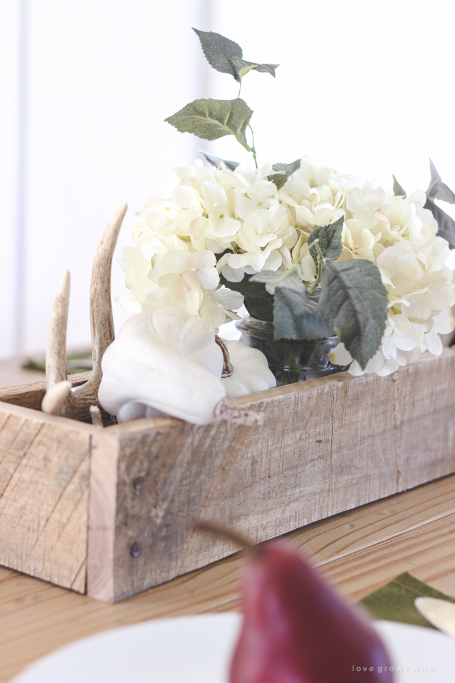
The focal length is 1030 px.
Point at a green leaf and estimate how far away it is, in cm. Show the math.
Position in the image: (355, 305)
Endpoints: (345, 261), (364, 368)
Size in the image = √((364 - 345)² + (368 - 261)²) = 109 px
Physical size ≈ 8.4 cm
Distance from the camera = focal length × physical size / size in the image = 1030 × 8.4 / 109 = 79.4 cm
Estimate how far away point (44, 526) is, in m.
0.747
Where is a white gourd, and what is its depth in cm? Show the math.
Position in the image: (164, 369)
Endpoints: (104, 374), (222, 362)
Size in the image = √((222 - 104)² + (374 - 362)²) = 119 px
Physical size ≈ 8.8 cm
Distance from the camera = focal length × physical size / size in the image = 1030 × 8.8 / 119 = 76.2 cm
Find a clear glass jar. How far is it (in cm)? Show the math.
Position in the image: (289, 352)
Endpoints: (236, 325), (341, 371)
Size in the image = √((341 - 236)² + (371 - 325)²) = 115 px
Physical size ≈ 10.3 cm
Distance from the camera = focal length × physical size / size in the image = 1030 × 10.3 / 115 = 92.3 cm
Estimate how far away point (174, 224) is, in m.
0.874
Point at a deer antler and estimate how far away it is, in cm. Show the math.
Position in the image: (97, 326)
Endpoints: (62, 414), (121, 205)
Size in the image = √((121 - 62)² + (414 - 205)²) = 217 px
Physical size ≈ 17.7 cm
Distance from the camera = focal length × physical size / size in the image = 1030 × 17.7 / 217 = 84.0 cm
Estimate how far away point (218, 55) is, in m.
0.933
